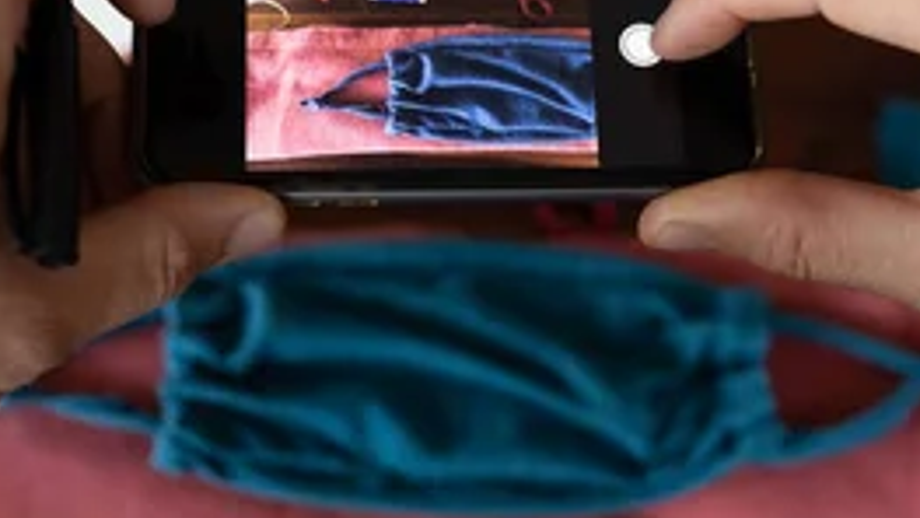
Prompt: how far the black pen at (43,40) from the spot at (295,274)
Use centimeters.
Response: About 15.0 cm.

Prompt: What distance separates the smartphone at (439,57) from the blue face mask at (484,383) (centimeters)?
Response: About 9.6 cm.

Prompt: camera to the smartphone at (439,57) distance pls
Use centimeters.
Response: About 57.8 cm.

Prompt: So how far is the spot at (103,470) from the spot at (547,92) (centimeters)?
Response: About 15.2 cm.

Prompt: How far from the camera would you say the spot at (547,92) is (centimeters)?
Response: About 57.6 cm.

